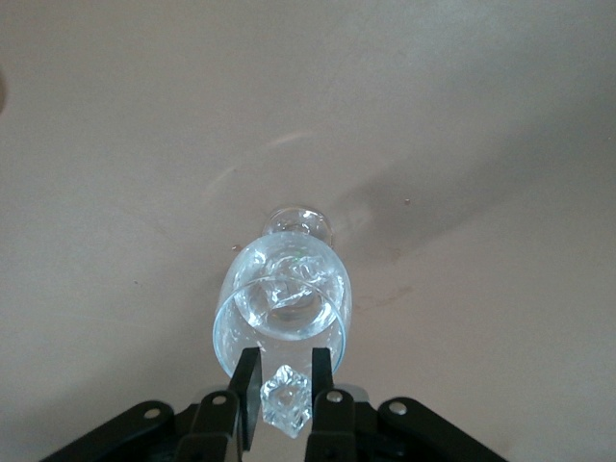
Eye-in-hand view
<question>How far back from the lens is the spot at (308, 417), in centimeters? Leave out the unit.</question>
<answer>15.8</answer>
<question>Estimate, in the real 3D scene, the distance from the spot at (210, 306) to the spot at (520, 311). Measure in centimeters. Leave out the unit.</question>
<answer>31.8</answer>
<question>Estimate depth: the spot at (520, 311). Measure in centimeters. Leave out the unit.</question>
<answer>37.8</answer>
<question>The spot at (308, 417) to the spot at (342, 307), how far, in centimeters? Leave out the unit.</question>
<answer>4.9</answer>
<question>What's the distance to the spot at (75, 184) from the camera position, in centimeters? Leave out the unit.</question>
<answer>35.9</answer>
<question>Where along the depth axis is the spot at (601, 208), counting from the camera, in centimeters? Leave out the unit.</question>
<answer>35.3</answer>
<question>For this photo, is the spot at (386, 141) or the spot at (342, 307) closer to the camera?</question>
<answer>spot at (342, 307)</answer>
